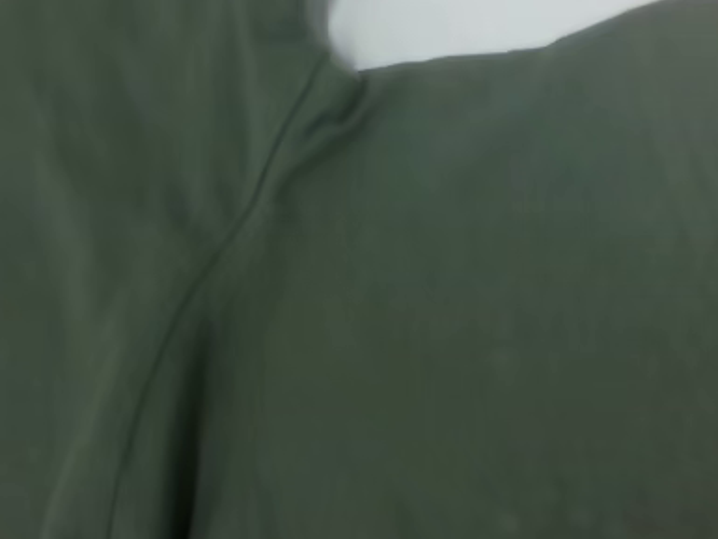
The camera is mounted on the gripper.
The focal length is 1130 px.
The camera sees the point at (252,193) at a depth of 25.5cm.
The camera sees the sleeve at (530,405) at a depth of 22.4cm.
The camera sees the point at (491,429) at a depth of 22.4cm.
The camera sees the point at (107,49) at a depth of 28.7cm.
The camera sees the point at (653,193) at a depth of 22.9cm.
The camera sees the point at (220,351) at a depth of 24.5cm.
